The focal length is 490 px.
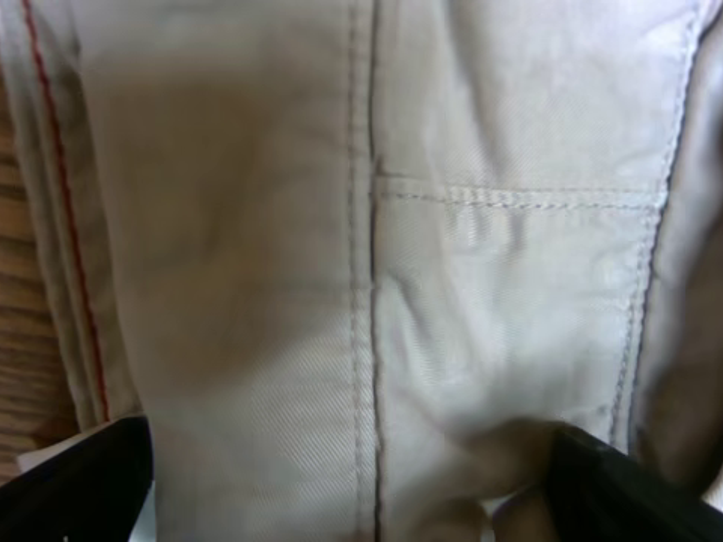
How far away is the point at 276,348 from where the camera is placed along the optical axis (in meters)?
0.086

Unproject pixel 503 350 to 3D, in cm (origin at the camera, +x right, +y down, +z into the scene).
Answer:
(2.6, 1.5, 9.2)

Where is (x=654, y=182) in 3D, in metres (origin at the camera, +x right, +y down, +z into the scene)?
(0.053, -0.016, 0.090)

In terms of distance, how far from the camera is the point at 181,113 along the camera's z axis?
0.268 ft

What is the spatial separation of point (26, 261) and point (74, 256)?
0.010 m

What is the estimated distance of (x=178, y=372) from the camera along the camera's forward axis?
0.286ft

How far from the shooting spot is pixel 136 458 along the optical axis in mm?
88

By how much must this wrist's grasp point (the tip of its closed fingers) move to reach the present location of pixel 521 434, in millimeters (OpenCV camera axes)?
(35, -2, 1)

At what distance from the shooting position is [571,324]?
9.3cm

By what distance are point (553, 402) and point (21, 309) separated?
0.103 meters

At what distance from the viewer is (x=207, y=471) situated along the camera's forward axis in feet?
0.297

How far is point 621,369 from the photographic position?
0.097m

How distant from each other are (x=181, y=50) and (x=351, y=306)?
0.167 feet

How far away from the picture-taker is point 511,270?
8.9 centimetres

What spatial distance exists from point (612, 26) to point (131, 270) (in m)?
0.094

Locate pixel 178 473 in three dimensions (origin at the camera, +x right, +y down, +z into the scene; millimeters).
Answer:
(-35, 38, 91)

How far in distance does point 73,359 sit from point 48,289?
0.046 feet

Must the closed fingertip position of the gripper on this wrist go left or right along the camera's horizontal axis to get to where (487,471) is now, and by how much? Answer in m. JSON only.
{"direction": "right", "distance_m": 0.028}

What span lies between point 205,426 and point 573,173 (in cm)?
8.0

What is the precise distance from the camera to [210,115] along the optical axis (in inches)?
3.22

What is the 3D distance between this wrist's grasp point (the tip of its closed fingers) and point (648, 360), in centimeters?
6.2
